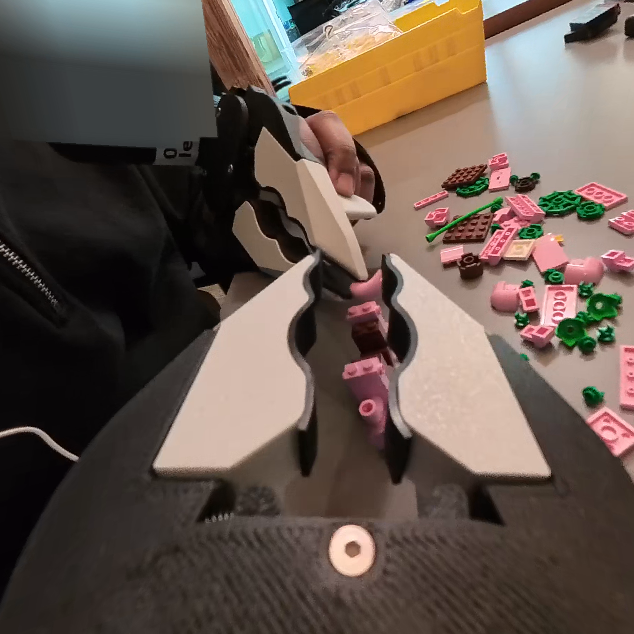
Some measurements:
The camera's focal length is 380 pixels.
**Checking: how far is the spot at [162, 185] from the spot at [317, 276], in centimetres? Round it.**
31 cm

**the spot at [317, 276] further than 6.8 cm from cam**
yes

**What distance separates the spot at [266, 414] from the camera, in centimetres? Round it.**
8 cm

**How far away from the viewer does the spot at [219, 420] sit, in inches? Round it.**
3 in

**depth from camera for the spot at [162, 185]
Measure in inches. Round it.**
15 in

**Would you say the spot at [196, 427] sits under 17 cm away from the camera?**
yes

